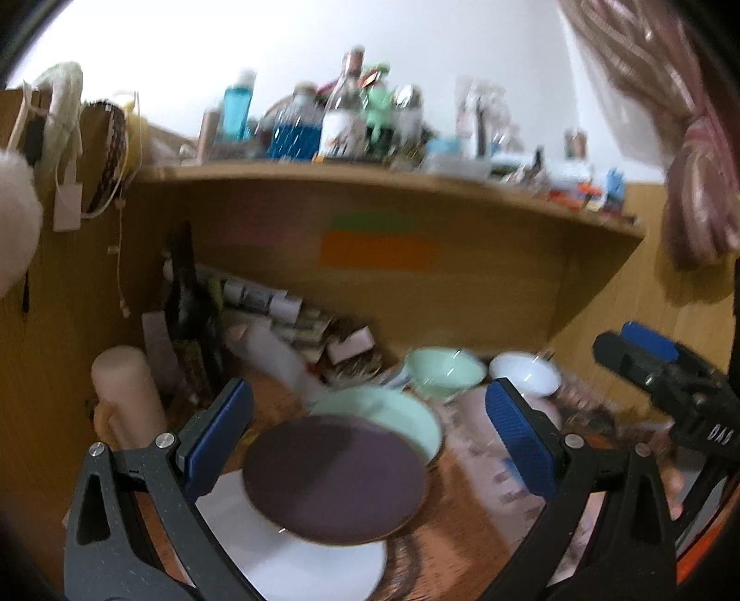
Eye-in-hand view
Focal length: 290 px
Prompt: depth of pixel (403, 188) relative to pixel (407, 165), how much more
(in meters) Digits only.
Response: 0.202

Prompt: From where the camera is, is pixel (225, 239) the more distant one compared to pixel (442, 479)? (Y/N)
Response: Y

Prompt: Is it the case that pixel (205, 445) is closer to the camera than pixel (484, 387)? (Y/N)
Response: Y

Prompt: What's the depth to pixel (320, 380) in meters? Digits only.
Response: 0.443

Prompt: Find the real distance, not the image one, between pixel (225, 239) and pixel (205, 445). (in meters) Digits only.
Response: 0.473

